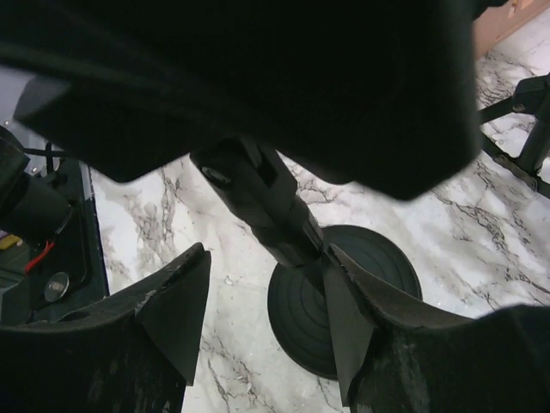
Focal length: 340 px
What's the distance from my viewpoint to point 241,251?
A. 0.135 metres
B. 0.294 metres
B
I'd like to know the distance between point 202,319 and point 241,251.
A. 0.159 metres
B. 0.049 metres
C. 0.088 metres
D. 0.287 metres
A
what is distance of point 18,268 to the camera
A. 1.674 metres
B. 0.375 metres
C. 0.792 metres
B
